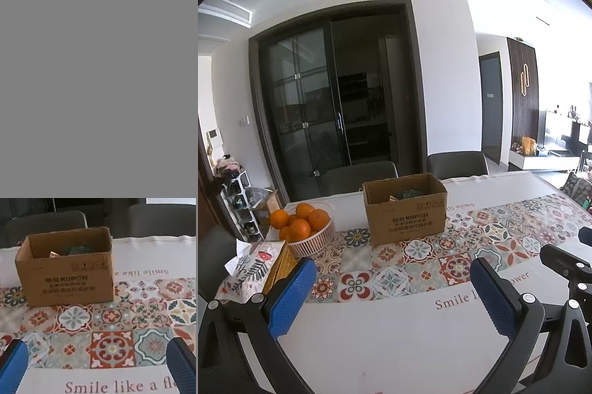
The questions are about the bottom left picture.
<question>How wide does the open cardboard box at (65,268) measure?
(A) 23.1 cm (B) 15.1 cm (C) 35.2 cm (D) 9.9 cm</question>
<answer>(A)</answer>
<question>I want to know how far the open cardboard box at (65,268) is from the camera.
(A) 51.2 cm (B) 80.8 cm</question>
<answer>(A)</answer>
